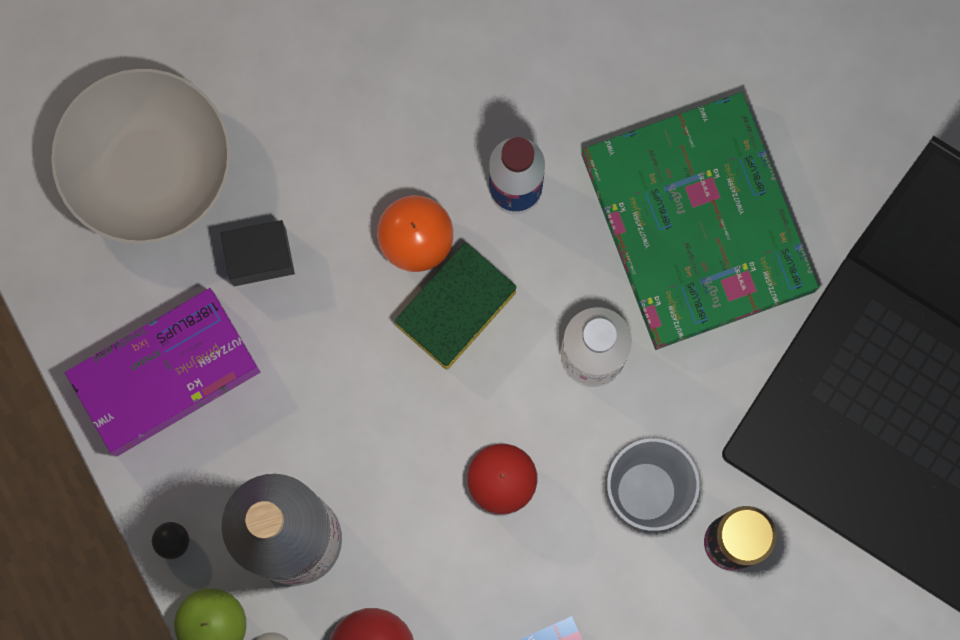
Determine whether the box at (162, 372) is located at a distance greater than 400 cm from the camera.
No.
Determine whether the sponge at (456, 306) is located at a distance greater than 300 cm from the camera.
No.
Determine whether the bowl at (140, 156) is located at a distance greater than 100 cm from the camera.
Yes.
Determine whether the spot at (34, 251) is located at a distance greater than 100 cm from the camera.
Yes.
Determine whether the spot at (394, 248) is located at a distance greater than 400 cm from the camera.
No.
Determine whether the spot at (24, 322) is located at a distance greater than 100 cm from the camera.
Yes.
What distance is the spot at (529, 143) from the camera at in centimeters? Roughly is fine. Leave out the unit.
203
